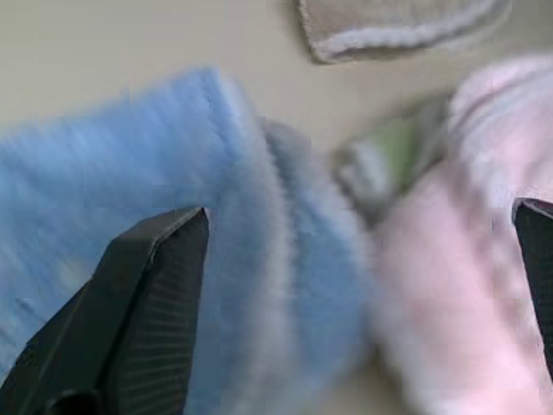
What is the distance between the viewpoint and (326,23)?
10.76 inches

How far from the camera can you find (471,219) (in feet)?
0.54

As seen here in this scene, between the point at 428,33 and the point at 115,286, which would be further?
the point at 428,33

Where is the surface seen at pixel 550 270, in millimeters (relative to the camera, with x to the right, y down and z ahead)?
(46, 11, 91)

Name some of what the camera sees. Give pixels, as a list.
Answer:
- light blue towel (141,168)

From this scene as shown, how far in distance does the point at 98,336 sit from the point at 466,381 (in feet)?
0.36

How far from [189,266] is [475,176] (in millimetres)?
104

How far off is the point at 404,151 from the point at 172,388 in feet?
0.52

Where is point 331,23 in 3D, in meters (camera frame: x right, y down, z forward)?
(0.028, -0.091, 0.273)

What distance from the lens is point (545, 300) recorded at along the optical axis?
9.3 centimetres

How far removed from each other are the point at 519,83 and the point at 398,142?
5.3cm

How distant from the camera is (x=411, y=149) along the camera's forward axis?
21.7cm

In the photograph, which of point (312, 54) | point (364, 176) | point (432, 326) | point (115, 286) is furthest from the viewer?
point (312, 54)

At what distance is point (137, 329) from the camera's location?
0.223 feet

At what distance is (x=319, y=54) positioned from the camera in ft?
0.95

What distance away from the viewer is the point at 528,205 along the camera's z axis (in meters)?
0.10

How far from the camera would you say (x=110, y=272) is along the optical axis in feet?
0.24

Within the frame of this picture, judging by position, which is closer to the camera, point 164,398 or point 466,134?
point 164,398
